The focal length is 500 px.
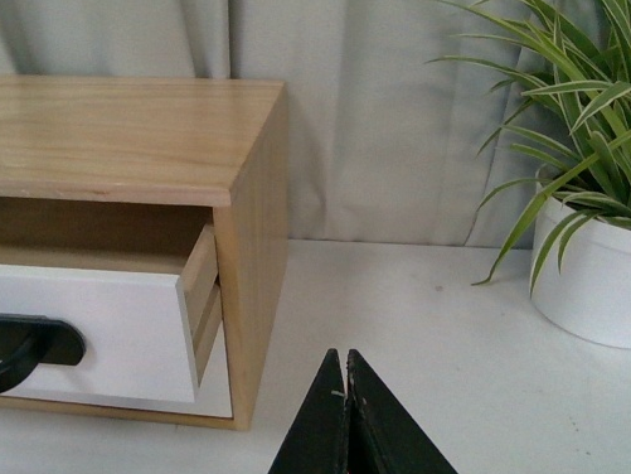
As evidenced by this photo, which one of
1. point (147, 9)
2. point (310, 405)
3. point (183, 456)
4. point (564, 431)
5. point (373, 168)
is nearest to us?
point (310, 405)

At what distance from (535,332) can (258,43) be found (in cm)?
39.8

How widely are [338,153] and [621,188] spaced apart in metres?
0.277

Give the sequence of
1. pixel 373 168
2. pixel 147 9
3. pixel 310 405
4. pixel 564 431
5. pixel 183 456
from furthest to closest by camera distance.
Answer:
pixel 373 168, pixel 147 9, pixel 564 431, pixel 183 456, pixel 310 405

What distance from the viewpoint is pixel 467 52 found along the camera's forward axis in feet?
1.662

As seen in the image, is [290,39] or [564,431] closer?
[564,431]

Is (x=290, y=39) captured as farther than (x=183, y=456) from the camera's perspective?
Yes

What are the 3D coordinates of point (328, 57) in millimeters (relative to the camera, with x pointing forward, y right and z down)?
(508, 12, -180)

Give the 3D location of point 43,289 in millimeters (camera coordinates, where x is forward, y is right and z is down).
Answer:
(227, -128, 25)

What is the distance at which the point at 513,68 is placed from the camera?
0.502m

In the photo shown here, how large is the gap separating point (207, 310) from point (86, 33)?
379mm

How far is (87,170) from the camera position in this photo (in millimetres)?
299

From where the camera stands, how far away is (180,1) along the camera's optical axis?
1.576ft

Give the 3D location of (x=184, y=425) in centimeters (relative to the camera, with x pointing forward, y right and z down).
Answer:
(38.8, -10.4, 14.9)

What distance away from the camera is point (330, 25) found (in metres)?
0.492

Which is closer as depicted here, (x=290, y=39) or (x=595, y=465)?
(x=595, y=465)

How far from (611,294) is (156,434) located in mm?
408

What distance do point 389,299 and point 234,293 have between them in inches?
10.44

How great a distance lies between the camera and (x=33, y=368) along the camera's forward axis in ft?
0.757

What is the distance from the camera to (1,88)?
47.2cm

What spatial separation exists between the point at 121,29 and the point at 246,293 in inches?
12.98

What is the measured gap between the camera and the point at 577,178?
478 millimetres

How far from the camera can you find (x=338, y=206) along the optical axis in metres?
0.608
